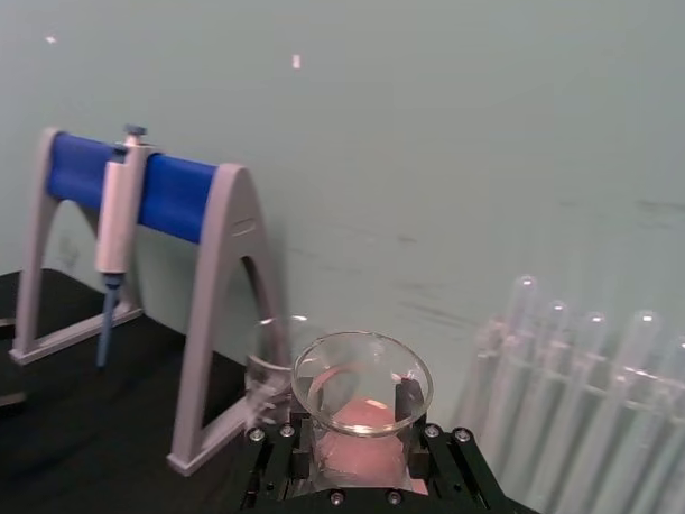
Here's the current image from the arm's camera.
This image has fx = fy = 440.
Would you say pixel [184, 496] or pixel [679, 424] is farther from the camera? Pixel [184, 496], it's more distant.
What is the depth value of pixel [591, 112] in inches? It's about 11.5 in away.
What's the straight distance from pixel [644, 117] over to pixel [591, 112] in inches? The distance is about 1.2 in.
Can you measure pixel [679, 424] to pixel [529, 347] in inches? It comes to 4.5 in.
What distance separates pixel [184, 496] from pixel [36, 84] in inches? Close to 24.8 in.
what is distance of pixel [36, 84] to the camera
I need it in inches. I'd say 25.6 in.
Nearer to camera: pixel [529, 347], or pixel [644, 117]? Pixel [644, 117] is the nearer one.
